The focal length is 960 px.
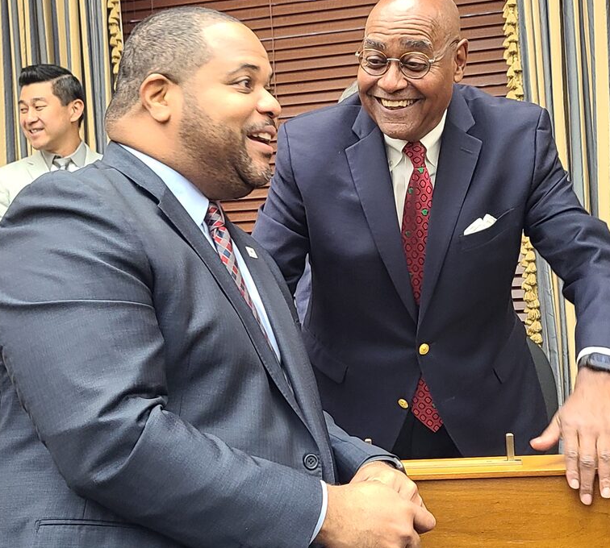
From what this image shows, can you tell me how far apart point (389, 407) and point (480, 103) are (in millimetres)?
745

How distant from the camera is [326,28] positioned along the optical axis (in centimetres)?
408

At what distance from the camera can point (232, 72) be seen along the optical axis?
1.45 metres

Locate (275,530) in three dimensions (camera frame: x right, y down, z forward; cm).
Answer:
(-4, 32, 119)

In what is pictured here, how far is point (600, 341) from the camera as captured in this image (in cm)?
174

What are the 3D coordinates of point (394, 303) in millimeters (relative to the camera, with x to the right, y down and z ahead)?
(199, 66, 2143)

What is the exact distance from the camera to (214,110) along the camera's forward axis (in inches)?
56.3

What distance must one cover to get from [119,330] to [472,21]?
10.1 feet

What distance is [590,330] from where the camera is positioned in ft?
5.83

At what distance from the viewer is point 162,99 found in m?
1.44

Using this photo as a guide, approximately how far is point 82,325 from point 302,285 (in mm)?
1544

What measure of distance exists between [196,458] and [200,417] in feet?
0.32

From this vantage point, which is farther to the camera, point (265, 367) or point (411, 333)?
point (411, 333)

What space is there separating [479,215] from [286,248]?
1.44 ft

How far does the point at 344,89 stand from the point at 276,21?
0.42 meters

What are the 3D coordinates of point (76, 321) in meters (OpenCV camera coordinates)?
(-0.28, 0.06, 1.16)

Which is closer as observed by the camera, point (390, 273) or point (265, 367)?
point (265, 367)

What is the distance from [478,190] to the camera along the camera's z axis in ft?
7.05

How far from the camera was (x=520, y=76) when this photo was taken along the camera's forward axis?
3764 mm

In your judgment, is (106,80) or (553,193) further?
(106,80)

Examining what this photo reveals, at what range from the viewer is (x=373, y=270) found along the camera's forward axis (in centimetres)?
214

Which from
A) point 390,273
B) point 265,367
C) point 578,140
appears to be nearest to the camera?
point 265,367

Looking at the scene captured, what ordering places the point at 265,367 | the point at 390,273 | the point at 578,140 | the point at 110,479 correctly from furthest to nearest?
1. the point at 578,140
2. the point at 390,273
3. the point at 265,367
4. the point at 110,479
